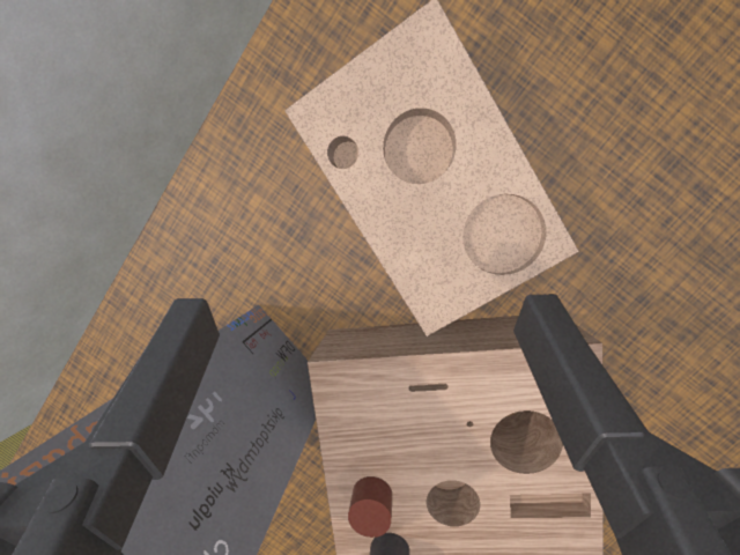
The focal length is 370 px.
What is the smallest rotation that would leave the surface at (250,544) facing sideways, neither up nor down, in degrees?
Roughly 0 deg.

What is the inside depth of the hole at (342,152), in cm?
Roughly 2 cm.

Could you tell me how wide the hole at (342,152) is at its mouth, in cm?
Roughly 2 cm.

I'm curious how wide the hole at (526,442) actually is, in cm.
Roughly 5 cm.

